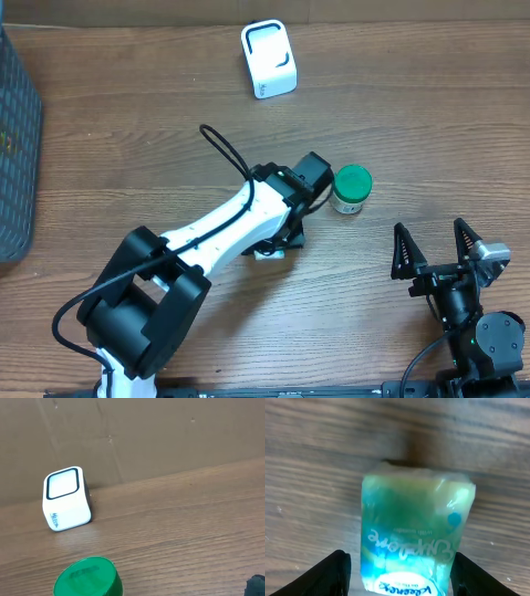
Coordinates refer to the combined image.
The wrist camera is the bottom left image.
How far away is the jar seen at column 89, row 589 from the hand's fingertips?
16.1cm.
